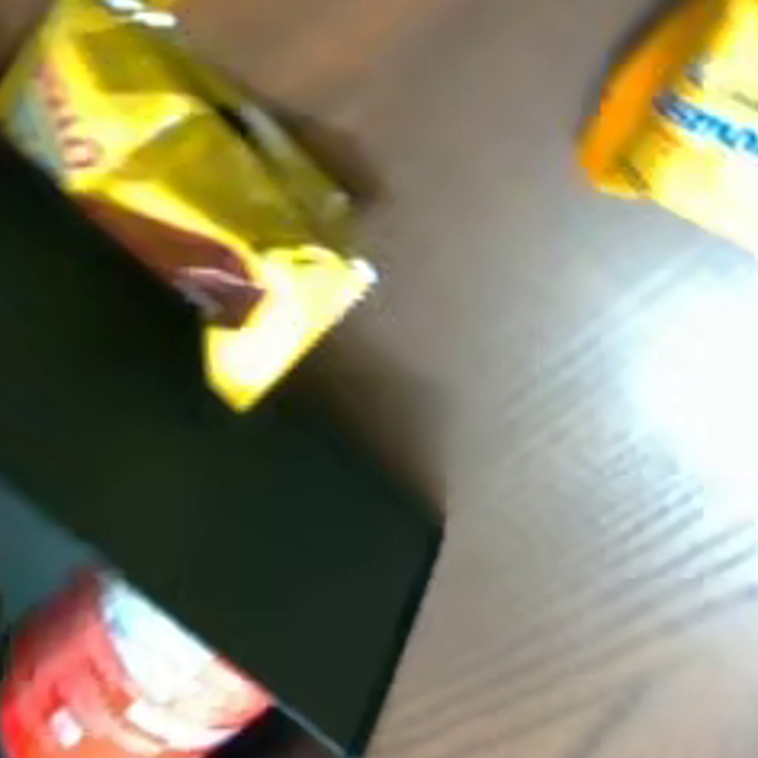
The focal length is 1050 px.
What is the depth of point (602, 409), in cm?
27.6
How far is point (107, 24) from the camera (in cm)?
24.6
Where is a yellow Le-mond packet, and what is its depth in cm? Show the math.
Pixel: (158, 146)
Endpoints: (31, 43), (322, 333)
Size in pixels = √((322 - 31)² + (333 - 43)²) = 411 px
True size ≈ 9.8 cm
Distance = focal length · true size / size in pixels = 1050 · 9.8 / 411 = 25.0 cm
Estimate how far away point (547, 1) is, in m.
0.235
